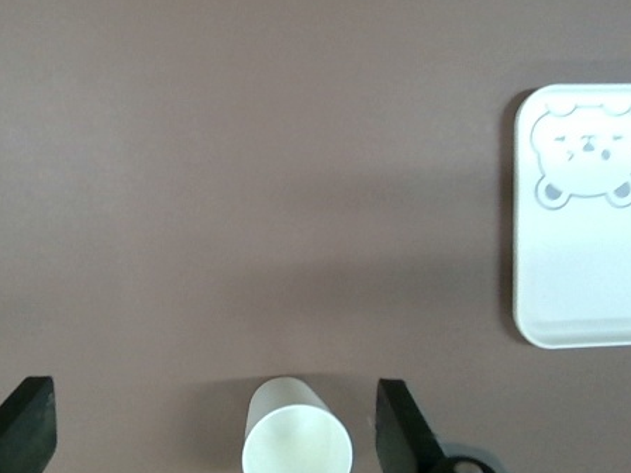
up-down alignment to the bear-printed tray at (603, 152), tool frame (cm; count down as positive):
-8
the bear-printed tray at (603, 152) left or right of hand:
right
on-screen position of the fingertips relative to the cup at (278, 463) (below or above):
above
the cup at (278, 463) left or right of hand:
right
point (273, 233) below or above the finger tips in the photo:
above
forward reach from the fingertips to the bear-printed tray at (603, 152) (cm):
31
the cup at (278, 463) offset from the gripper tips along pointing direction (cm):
24
